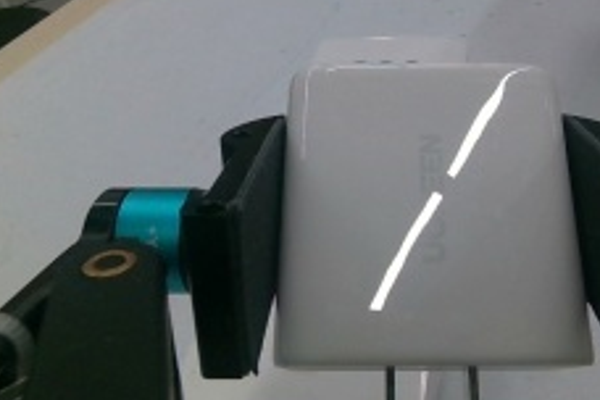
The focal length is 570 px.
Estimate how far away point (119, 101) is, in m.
0.369
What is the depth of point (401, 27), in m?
0.381
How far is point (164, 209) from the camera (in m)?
0.073
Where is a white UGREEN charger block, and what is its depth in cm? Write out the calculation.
Location: (430, 269)
Edges: (434, 64), (434, 367)
Apparent size = 367 - 64 = 303 px
Real size ≈ 4.4 cm
Depth = focal length * real size / apparent size = 570 * 4.4 / 303 = 8.3 cm
